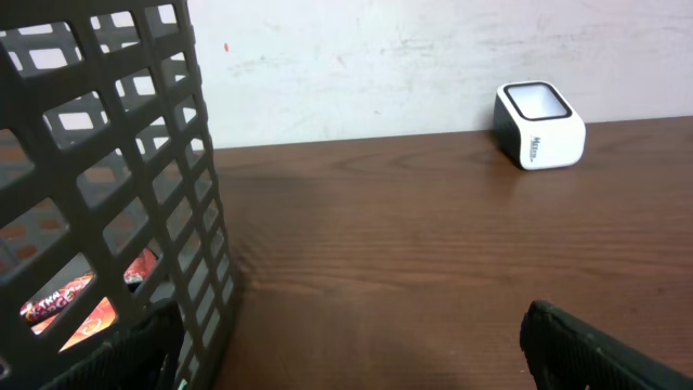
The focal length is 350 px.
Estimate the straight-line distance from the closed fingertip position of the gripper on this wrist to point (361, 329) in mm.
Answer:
205

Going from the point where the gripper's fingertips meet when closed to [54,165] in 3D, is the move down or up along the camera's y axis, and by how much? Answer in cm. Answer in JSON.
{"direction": "up", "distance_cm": 4.3}

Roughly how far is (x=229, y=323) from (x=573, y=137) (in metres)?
0.460

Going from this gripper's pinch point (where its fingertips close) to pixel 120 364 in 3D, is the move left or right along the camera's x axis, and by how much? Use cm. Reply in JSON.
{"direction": "left", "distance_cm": 4.9}

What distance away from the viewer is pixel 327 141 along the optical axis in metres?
0.623

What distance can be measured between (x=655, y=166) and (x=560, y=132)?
5.50 inches

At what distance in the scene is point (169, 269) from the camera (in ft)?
0.612

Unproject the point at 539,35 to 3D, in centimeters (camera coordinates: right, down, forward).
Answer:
(28.9, -24.3, 52.7)

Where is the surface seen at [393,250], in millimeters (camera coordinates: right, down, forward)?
(46, 57, 366)

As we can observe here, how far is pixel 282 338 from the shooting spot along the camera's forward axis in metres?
0.285

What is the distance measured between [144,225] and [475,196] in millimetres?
373

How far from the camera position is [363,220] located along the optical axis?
1.361 feet

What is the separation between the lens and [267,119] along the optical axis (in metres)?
0.608

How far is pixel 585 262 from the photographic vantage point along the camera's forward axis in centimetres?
32.8

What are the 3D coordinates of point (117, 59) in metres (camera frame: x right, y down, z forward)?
(-0.094, -0.055, 0.141)

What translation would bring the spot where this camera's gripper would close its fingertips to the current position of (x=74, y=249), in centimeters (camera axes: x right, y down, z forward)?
(-9.3, -1.5, 2.4)

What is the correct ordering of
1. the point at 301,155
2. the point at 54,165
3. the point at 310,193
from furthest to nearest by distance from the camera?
1. the point at 301,155
2. the point at 310,193
3. the point at 54,165

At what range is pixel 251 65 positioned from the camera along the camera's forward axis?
22.09 inches

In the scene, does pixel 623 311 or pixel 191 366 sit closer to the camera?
pixel 191 366

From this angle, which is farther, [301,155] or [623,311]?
[301,155]

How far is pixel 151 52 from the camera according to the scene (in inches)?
6.44

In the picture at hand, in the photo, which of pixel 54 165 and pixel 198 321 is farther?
pixel 198 321

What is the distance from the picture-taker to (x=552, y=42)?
0.532 m

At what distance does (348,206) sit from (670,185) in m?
0.392

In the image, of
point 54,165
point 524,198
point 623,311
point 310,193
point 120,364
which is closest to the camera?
point 120,364

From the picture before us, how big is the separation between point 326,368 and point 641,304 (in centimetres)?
25.9

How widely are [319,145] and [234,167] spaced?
146 millimetres
